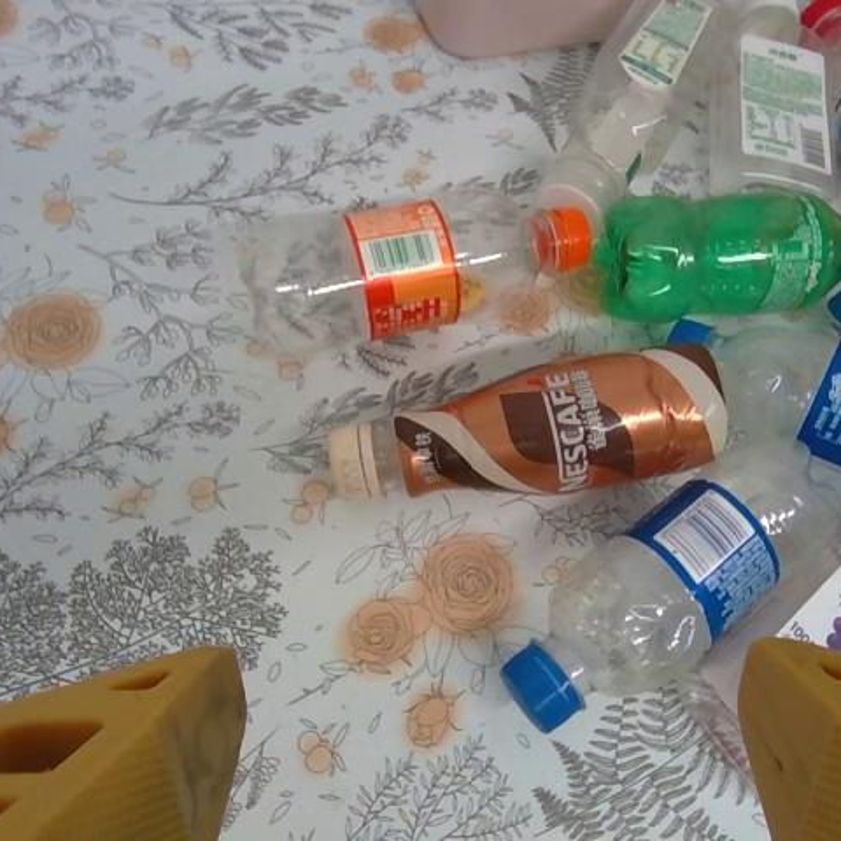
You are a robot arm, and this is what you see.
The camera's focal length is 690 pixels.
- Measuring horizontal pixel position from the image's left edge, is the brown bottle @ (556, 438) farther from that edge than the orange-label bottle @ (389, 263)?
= yes
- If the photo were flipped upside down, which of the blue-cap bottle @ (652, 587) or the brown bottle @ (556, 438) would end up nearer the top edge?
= the blue-cap bottle
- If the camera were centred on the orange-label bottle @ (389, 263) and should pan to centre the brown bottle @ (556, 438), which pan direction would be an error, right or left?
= left
